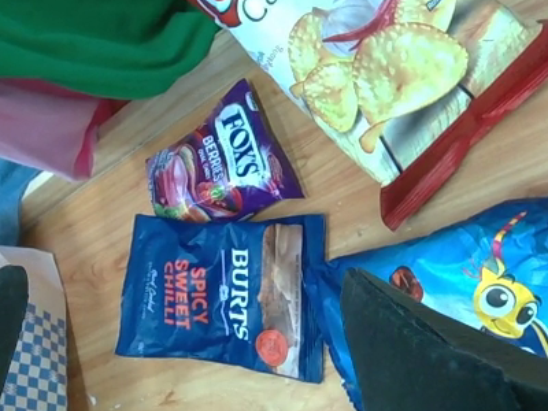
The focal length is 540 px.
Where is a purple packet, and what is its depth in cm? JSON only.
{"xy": [228, 170], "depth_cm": 47.7}
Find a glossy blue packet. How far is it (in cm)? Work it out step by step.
Pixel: (213, 291)
Edge pixels: (219, 362), (220, 224)
Apparent size = sqrt((220 - 219)^2 + (362 - 224)^2) = 138 px
Real size: about 12.4 cm
Depth = focal length * real size / apparent size = 540 * 12.4 / 138 = 48.5 cm
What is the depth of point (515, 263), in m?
0.30
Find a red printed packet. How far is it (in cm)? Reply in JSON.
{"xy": [404, 60], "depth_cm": 34.1}
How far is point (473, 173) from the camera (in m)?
0.38
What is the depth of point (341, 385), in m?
0.41
